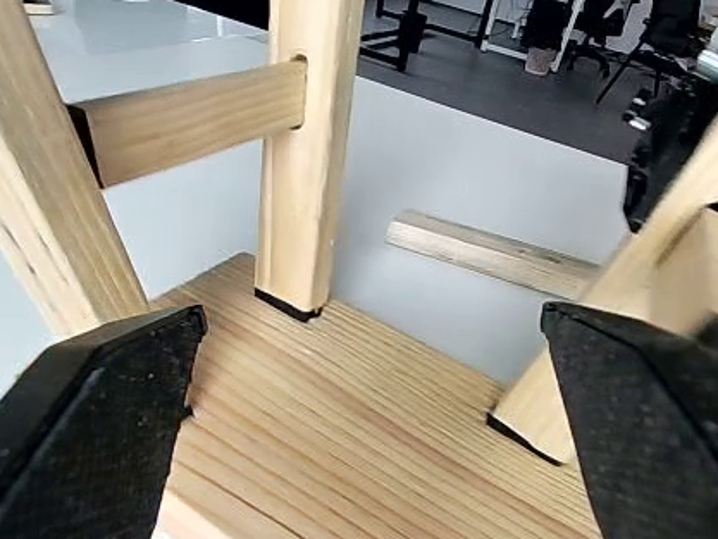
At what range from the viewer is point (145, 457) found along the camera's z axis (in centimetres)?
7.7

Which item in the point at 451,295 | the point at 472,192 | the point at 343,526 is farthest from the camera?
the point at 472,192

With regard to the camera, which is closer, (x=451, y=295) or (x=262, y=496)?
(x=262, y=496)

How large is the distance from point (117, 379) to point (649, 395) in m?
0.07

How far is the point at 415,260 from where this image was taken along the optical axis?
0.38 meters

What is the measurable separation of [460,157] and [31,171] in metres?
0.48

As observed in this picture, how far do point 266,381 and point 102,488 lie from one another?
169 millimetres

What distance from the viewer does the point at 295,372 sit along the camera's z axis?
239 millimetres

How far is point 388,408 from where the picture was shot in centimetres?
23.2

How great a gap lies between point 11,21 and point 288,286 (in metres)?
0.17

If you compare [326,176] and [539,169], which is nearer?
[326,176]

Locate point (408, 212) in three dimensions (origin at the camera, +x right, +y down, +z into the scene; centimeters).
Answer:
(3.8, -4.3, 39.8)

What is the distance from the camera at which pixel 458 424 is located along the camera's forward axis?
23.2 cm

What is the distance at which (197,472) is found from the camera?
0.19 m

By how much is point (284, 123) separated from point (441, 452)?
0.15m

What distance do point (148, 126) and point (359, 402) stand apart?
0.14 meters

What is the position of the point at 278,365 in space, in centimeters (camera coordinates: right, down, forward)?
(-3.8, 4.5, 24.0)

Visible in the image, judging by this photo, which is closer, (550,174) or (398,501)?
(398,501)

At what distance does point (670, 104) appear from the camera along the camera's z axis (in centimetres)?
20.3

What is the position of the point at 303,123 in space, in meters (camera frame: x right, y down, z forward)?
(-0.023, -0.060, 0.216)

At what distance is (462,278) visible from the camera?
373 millimetres

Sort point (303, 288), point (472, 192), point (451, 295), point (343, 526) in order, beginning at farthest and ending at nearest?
point (472, 192), point (451, 295), point (303, 288), point (343, 526)

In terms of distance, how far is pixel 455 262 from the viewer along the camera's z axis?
38.3 cm
